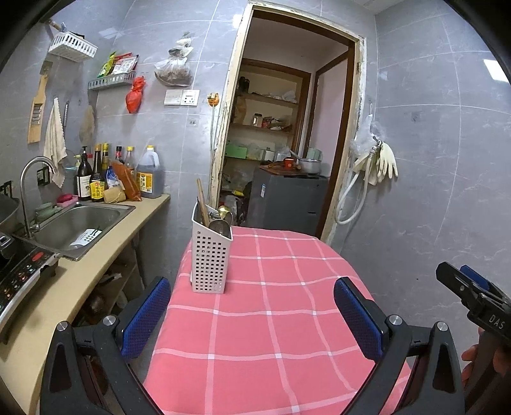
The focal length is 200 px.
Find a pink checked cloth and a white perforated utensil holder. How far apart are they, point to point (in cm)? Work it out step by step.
Pink checked cloth: pixel (268, 346), depth ≈ 27.6 cm
White perforated utensil holder: pixel (210, 247), depth ≈ 35.1 cm
Difference in the image plane ≈ 18.9 cm
Depth difference = 35.1 - 27.6 = 7.5 cm
Total distance = √(difference in the image plane² + depth difference²) = √(18.9² + 7.5²) = 20.3 cm
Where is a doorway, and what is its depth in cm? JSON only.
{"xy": [306, 108], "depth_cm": 190.6}
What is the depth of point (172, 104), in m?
0.773
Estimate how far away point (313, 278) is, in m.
0.487
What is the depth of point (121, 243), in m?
0.474
